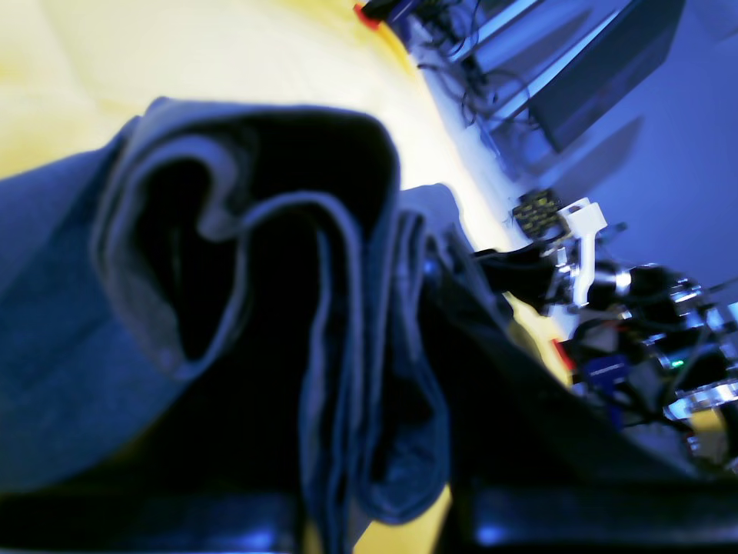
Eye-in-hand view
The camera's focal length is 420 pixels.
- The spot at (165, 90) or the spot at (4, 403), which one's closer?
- From the camera's viewpoint, the closer of the spot at (4, 403) and the spot at (165, 90) is the spot at (4, 403).
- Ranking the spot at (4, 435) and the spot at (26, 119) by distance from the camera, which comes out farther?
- Given the spot at (4, 435) and the spot at (26, 119), the farther one from the lens is the spot at (26, 119).
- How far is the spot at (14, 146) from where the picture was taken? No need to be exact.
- Measured from the camera, the spot at (14, 146) is 158 mm away.
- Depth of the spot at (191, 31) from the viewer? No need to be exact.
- From where the picture was taken, the spot at (191, 31) is about 279 mm away.
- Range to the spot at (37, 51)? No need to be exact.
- The spot at (37, 51) is at a depth of 185 mm.
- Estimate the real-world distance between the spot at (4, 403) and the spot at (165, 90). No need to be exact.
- Between the spot at (4, 403) and the spot at (165, 90), the distance is 185 mm.
